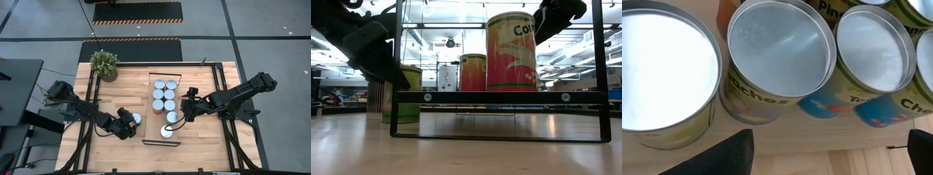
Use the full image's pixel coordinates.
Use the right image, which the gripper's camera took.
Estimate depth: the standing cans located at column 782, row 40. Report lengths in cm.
Approx. 15.6 cm.

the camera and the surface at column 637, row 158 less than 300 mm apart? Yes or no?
Yes.

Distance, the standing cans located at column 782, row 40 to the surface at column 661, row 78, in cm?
Approx. 7.0 cm.

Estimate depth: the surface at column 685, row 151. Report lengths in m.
Approx. 0.219 m.

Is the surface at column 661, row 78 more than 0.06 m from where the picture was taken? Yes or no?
Yes.

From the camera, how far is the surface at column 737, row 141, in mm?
Approx. 93 mm.

